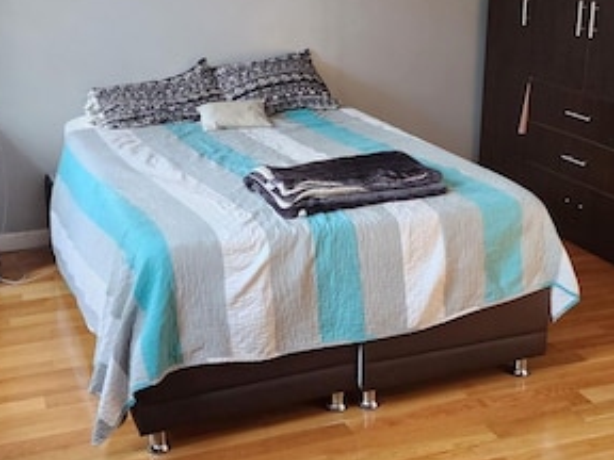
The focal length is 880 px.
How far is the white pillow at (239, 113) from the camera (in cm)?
364.1
